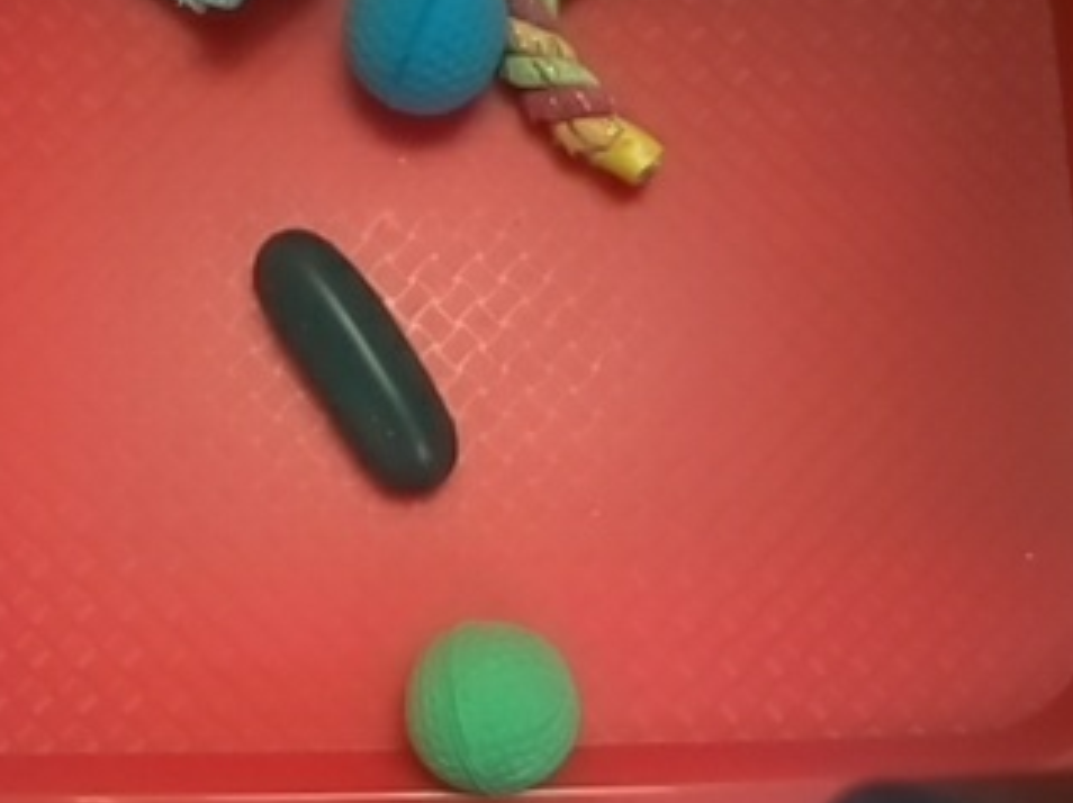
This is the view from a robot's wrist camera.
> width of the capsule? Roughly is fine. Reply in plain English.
Side to side, the width of the capsule is about 25 mm.
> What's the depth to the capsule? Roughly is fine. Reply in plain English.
The z-distance from the camera to the capsule is 265 mm.
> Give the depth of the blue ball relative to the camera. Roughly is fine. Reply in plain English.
In camera coordinates, the blue ball has a depth of 255 mm.
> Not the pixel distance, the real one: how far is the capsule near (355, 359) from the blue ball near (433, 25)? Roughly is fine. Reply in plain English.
distance from the capsule to the blue ball is roughly 79 mm
